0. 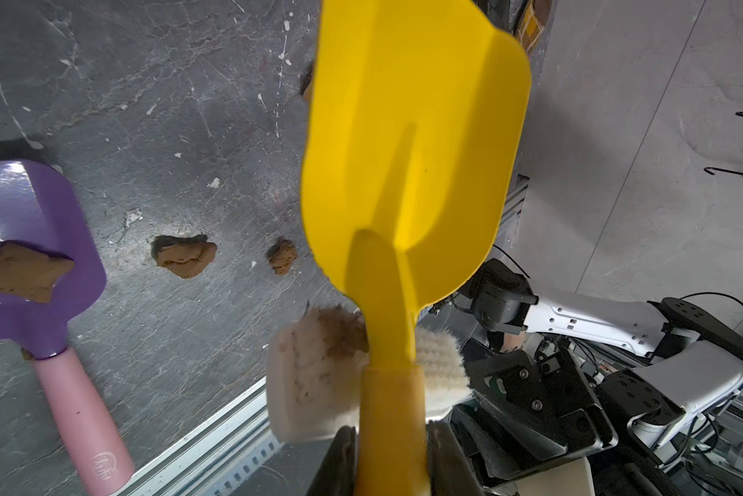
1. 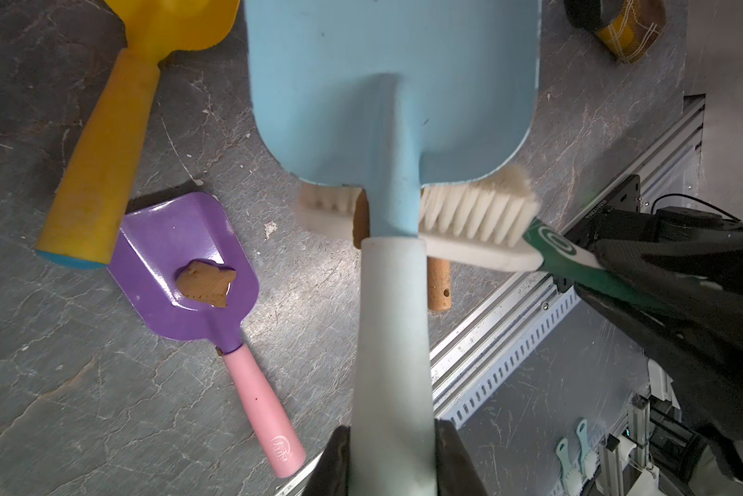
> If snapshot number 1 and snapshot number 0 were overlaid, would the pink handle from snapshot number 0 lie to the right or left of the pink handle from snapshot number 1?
Left.
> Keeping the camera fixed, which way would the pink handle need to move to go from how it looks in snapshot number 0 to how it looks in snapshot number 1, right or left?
Right.
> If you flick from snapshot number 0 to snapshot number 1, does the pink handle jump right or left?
Right.
